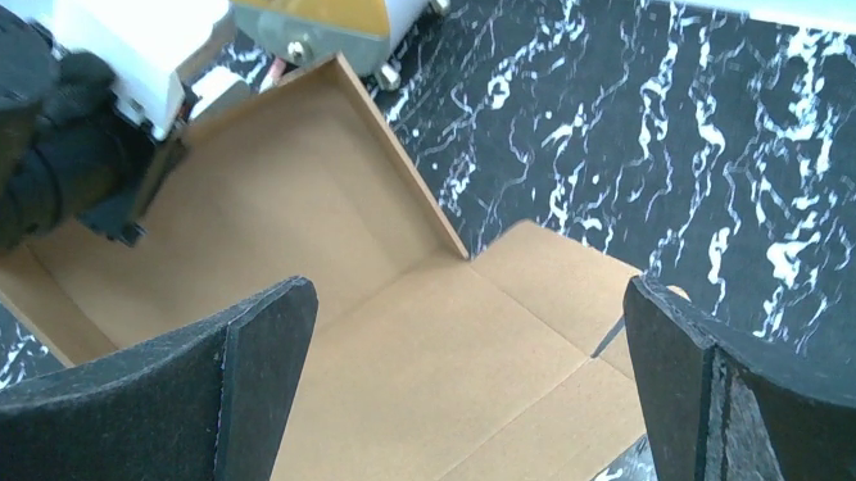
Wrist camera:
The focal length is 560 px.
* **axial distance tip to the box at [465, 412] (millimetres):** 52
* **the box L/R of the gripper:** left
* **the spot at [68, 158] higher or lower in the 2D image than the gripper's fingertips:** higher
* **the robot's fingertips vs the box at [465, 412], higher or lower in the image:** higher
